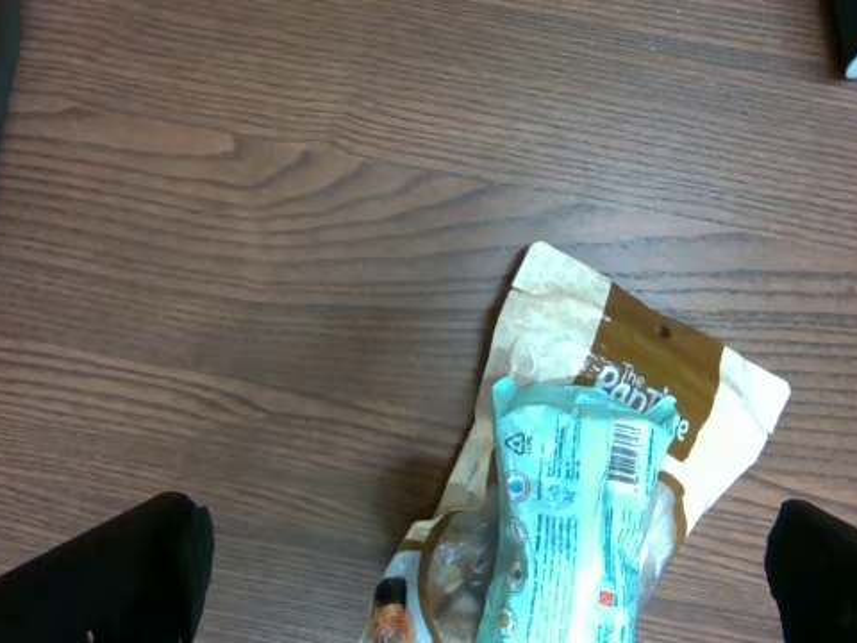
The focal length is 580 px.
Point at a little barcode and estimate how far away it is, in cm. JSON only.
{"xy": [629, 431], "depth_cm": 24.5}
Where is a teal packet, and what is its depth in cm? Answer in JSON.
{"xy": [581, 447], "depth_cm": 24.3}
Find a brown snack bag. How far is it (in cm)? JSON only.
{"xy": [577, 336], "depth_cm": 26.2}
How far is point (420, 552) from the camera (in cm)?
26.7
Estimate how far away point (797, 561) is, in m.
0.088
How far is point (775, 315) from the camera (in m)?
0.297
